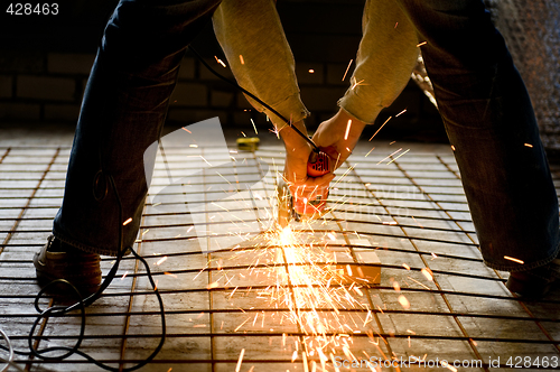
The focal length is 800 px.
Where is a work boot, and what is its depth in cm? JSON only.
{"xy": [67, 266], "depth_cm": 158.4}
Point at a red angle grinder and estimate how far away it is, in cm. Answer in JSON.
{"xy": [300, 203], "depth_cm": 181.8}
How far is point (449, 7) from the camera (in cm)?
143.4
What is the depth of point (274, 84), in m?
1.709
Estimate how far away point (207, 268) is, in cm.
171.3
